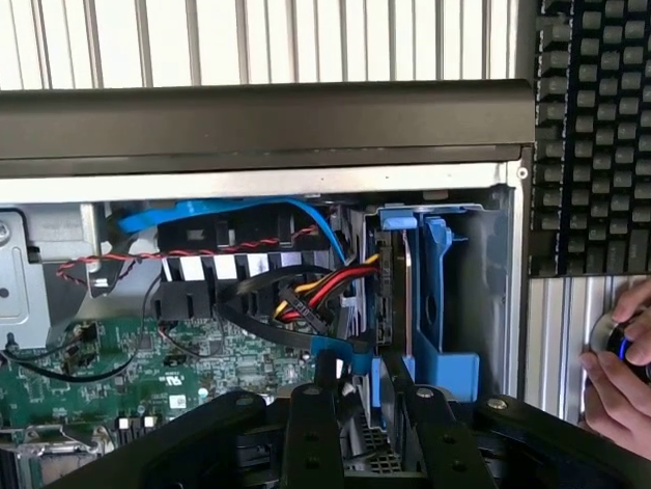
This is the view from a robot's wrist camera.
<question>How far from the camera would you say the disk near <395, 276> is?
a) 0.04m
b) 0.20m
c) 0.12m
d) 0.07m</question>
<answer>b</answer>
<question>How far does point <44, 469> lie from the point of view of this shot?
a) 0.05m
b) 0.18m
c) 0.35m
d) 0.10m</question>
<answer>c</answer>
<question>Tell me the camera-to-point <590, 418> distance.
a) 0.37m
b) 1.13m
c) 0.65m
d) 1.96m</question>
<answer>a</answer>
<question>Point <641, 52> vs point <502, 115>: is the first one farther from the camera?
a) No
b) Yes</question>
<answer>b</answer>
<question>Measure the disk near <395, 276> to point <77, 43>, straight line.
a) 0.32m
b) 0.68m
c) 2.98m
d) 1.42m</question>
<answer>a</answer>
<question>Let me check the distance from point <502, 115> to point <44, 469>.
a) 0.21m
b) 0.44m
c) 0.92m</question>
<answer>b</answer>
